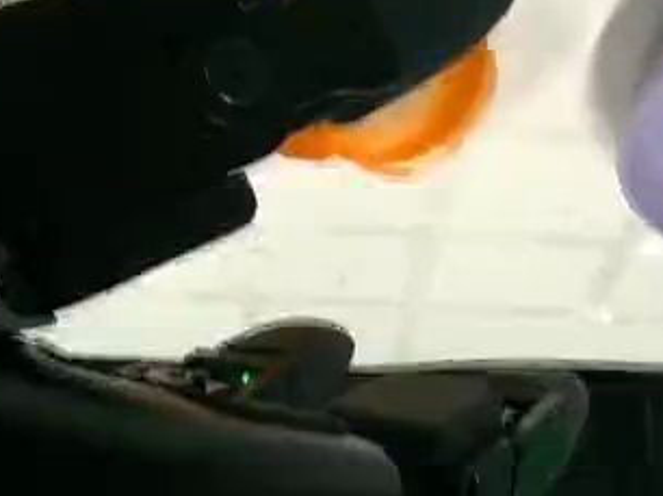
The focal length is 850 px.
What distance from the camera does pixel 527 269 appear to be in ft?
1.291

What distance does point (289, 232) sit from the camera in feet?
1.220

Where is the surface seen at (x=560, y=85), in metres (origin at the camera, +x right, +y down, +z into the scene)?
(0.072, -0.051, 0.262)

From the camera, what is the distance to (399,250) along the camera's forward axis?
381 millimetres

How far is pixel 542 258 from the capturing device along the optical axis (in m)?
0.382

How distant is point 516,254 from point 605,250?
0.130 ft

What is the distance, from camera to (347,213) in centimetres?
35.3

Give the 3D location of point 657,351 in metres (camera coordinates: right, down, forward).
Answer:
(0.197, 0.063, 0.495)

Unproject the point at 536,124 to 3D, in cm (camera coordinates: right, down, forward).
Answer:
(6.9, -4.2, 28.3)

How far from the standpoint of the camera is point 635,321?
1.477ft

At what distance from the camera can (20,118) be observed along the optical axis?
0.072 m

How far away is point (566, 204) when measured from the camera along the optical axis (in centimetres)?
33.3

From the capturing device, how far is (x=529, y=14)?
23.4 centimetres
